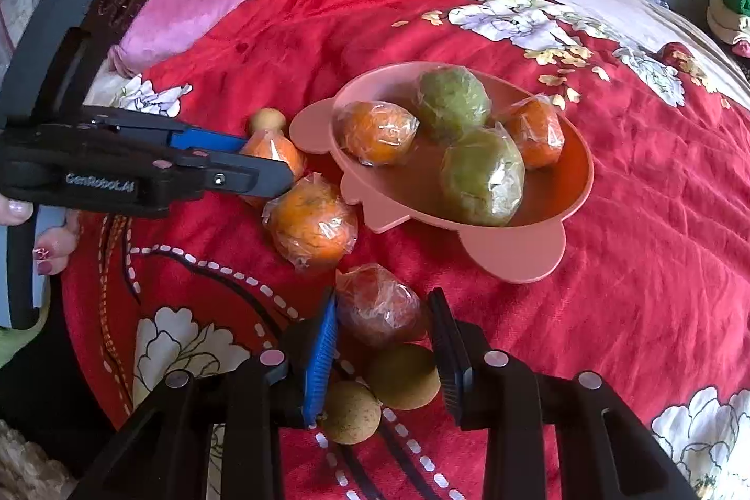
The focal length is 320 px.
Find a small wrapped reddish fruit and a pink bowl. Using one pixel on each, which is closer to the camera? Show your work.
Small wrapped reddish fruit: at (379, 304), depth ≈ 10.3 cm
Pink bowl: at (575, 186), depth ≈ 14.3 cm
Depths: 10.3 < 14.3
Closer: small wrapped reddish fruit
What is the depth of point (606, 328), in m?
0.11
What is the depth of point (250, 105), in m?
0.21
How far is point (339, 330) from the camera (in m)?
0.13
